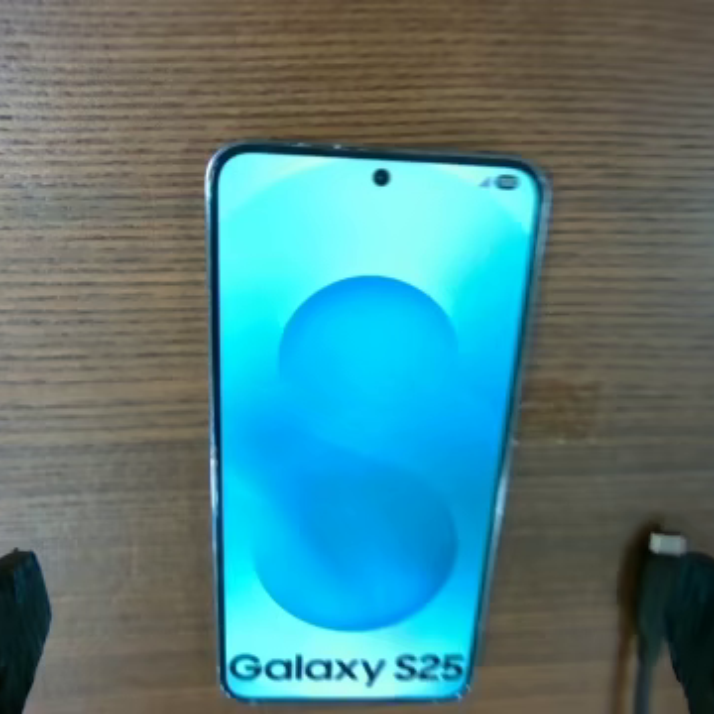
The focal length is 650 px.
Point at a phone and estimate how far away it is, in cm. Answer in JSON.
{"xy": [377, 244], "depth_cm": 13.6}
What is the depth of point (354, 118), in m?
0.135
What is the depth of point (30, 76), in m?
0.128
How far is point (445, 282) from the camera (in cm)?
14.0
